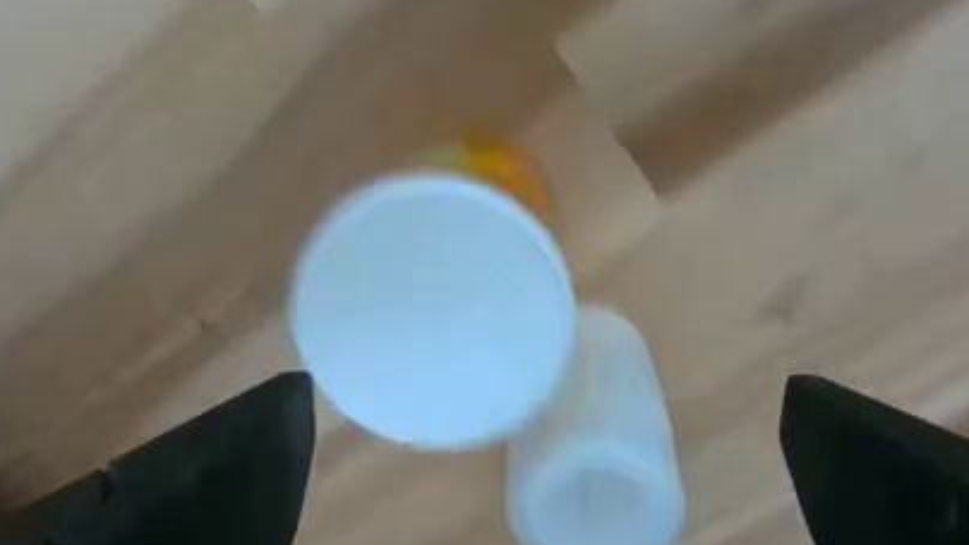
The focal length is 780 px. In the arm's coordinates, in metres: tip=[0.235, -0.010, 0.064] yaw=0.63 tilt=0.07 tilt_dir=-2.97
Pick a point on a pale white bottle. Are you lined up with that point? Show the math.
Pale white bottle: pixel (596, 469)
Where the gripper would land: (559, 256)
Error right in the picture ≈ 0.007 m
Error up in the picture ≈ -0.020 m
Picture right, in the arm's axes = (cos(yaw), sin(yaw)) = (cos(0.63), sin(0.63)) = (0.808, 0.589)
Picture up, in the arm's axes = (-sin(yaw), cos(yaw)) = (-0.589, 0.808)
Move = error right · picture right + error up · picture up = 0.007 · (0.808, 0.589) + (-0.020) · (-0.589, 0.808) = (0.017, -0.012) m
New position = tip + move = (0.235, -0.010) + (0.017, -0.012) = (0.252, -0.022) m
Distance to move = √(0.017² + (-0.012)²) = 0.021 m
Lined up (within 0.02 m)? 0.021 ≥ 0.02, so no
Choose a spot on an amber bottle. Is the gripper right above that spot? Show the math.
Amber bottle: pixel (437, 303)
Where the gripper would land: (559, 256)
Error right in the picture ≈ -0.017 m
Error up in the picture ≈ 0.015 m (as if seen from straight overhead; perspective puts the point's pixel below the landing spot)
Picture right, in the arm's axes = (cos(yaw), sin(yaw)) = (cos(0.63), sin(0.63)) = (0.808, 0.589)
Picture up, in the arm's axes = (-sin(yaw), cos(yaw)) = (-0.589, 0.808)
Move = error right · picture right + error up · picture up = -0.017 · (0.808, 0.589) + 0.015 · (-0.589, 0.808) = (-0.023, 0.002) m
New position = tip + move = (0.235, -0.010) + (-0.023, 0.002) = (0.212, -0.008) m
Distance to move = √((-0.023)² + 0.002²) = 0.023 m
Lined up (within 0.02 m)? 0.023 ≥ 0.02, so no
